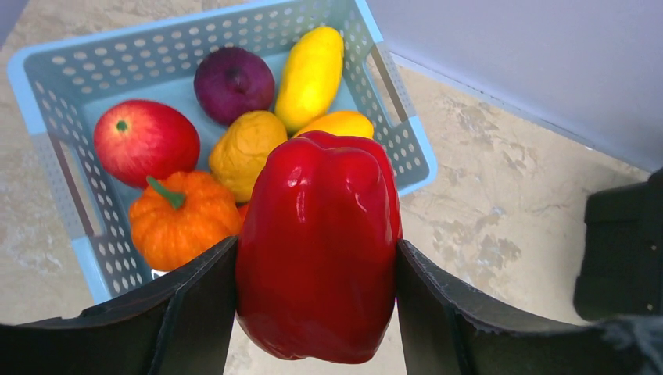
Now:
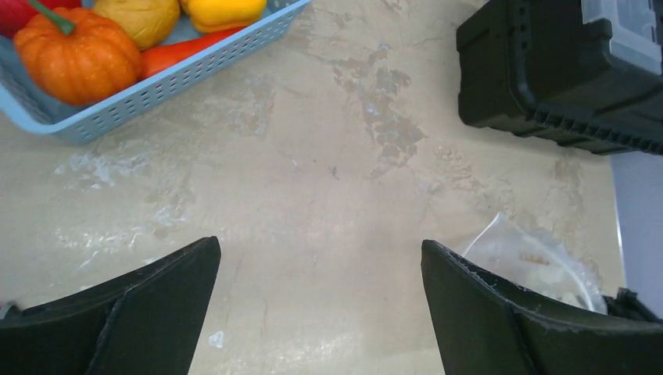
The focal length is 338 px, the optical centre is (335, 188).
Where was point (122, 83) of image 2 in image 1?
hidden
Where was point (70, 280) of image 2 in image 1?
out of view
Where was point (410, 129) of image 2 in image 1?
hidden
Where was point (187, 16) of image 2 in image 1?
hidden
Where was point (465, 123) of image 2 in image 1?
[578, 315]
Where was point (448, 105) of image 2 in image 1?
[561, 288]
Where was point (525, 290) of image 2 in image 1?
on the gripper
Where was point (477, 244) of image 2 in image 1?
out of view
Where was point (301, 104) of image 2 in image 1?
hidden
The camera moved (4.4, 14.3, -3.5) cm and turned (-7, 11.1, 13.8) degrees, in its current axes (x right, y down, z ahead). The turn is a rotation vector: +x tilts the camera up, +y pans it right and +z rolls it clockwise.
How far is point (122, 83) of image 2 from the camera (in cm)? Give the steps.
Same point in image 1: hidden, so can't triangulate
Depth ≈ 27.9 cm
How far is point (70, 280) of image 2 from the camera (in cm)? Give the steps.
Same point in image 1: out of view, so can't triangulate
Depth ≈ 31.1 cm
